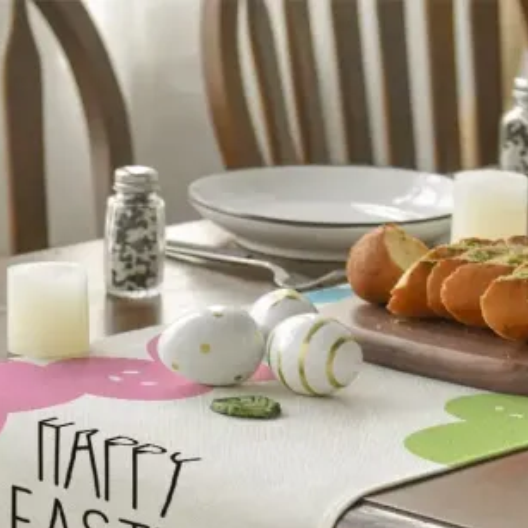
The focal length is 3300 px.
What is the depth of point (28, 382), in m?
2.33
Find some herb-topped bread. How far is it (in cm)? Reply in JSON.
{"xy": [489, 281], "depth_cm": 240.6}
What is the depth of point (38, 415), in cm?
227.4
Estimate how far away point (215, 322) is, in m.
2.31
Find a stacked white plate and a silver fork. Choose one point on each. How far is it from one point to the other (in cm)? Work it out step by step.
Stacked white plate: at (322, 207), depth ~ 294.4 cm
Silver fork: at (253, 264), depth ~ 273.9 cm
Offset across the image ~ 9.1 cm
Depth offset = 294.4 - 273.9 = 20.5 cm
Straight-line distance = sqrt(offset across the image**2 + depth offset**2) = sqrt(9.1**2 + 20.5**2) = 22.4 cm
